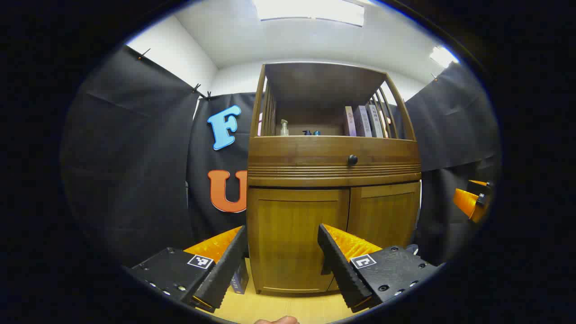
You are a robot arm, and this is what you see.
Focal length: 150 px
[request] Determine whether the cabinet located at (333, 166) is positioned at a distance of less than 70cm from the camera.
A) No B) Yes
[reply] B
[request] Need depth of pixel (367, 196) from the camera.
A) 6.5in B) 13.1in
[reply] B
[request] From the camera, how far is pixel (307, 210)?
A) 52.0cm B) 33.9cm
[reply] B
